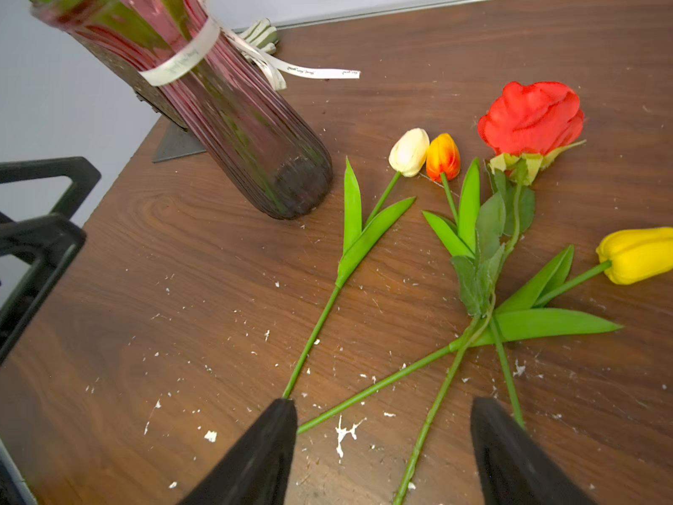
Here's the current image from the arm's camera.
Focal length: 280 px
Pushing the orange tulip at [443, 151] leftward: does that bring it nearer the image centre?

Yes

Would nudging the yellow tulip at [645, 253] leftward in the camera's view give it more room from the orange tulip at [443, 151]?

No

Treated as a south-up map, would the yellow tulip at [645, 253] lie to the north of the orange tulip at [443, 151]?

Yes

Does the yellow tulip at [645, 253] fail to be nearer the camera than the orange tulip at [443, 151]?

No

